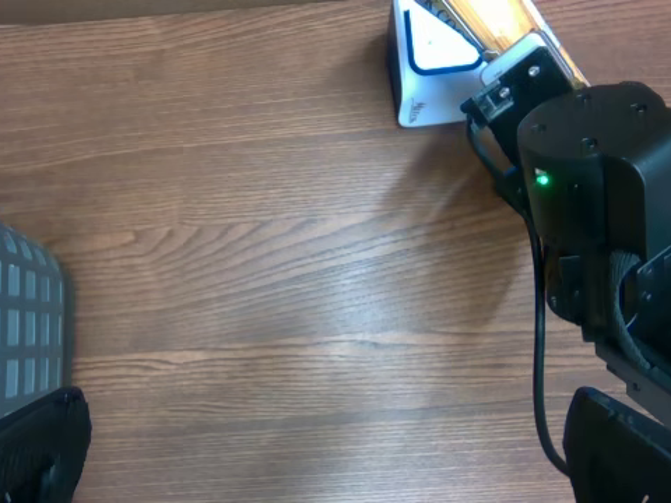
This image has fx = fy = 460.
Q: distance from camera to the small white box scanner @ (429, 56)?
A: 17.0 inches
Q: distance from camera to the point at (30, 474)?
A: 3.0 inches
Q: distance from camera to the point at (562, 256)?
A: 9.2 inches
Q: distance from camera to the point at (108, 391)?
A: 16.9 inches
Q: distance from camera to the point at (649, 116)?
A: 7.6 inches
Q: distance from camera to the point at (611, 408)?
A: 3.1 inches
